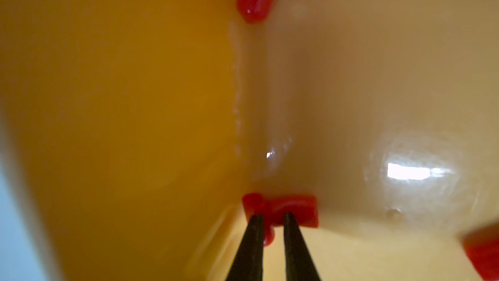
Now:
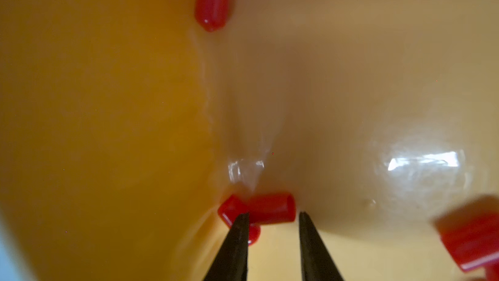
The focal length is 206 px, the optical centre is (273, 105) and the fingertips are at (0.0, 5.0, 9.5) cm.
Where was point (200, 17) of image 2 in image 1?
[242, 7]
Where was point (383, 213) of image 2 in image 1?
[409, 225]
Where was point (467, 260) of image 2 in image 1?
[493, 278]
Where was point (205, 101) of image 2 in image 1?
[236, 94]
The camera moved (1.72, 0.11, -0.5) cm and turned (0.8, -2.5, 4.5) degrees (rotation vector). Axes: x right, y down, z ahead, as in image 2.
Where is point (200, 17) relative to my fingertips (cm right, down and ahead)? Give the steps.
Match in image 1: (242, 7)
Lens distortion: small
Without the rotation = (242, 7) rotated by (-0.8, 2.5, -4.5) degrees = (244, 13)
Disparity in x = 244 - 200 = 44 px
Pixels from centre = 244 - 273 = -29 px
Depth = (focal length · move right - pixels from centre · move ahead) / disparity = (206 · 1.72 - (-29) · (-0.5)) / 44 = (354.32 - 14.5) / 44 = 339.82 / 44 = 7.7 cm
Right of the camera ≈ -2.7 cm
Down from the camera ≈ -3.1 cm
Offset = (right, down, depth) - fingertips = (-2.7, -3.1, 7.7) - (0.0, 5.0, 9.5) = (-2.7, -8.1, -1.8) cm
Between the fingers? no
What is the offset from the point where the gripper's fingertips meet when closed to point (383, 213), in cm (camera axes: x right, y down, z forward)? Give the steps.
Match in image 1: (409, 225)
Lens distortion: small
Without the rotation = (409, 225) rotated by (-0.8, 2.5, -4.5) degrees = (433, 221)
Disparity in x = 433 - 383 = 50 px
Pixels from centre = 433 - 273 = 160 px
Depth = (focal length · move right - pixels from centre · move ahead) / disparity = (206 · 1.72 - 160 · (-0.5)) / 50 = (354.32 - (-80)) / 50 = 434.32 / 50 = 8.7 cm
Right of the camera ≈ 4.7 cm
Down from the camera ≈ 4.3 cm
Offset = (right, down, depth) - fingertips = (4.7, 4.3, 8.7) - (0.0, 5.0, 9.5) = (4.7, -0.7, -0.8) cm
Between the fingers? maybe
